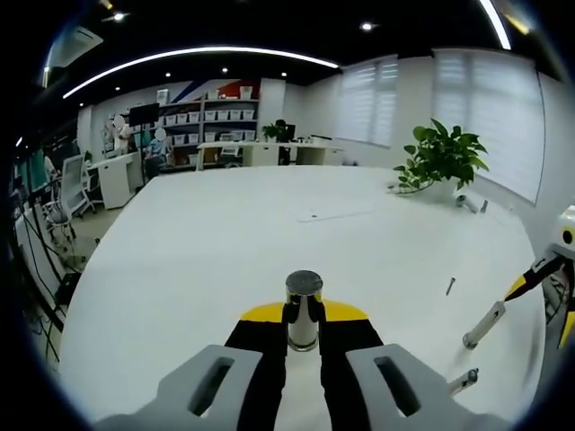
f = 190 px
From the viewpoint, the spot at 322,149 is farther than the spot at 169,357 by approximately 2.94 meters.
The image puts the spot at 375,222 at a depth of 0.42 meters.
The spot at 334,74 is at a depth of 3.51 meters.
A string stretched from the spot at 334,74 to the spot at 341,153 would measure 2.37 meters.
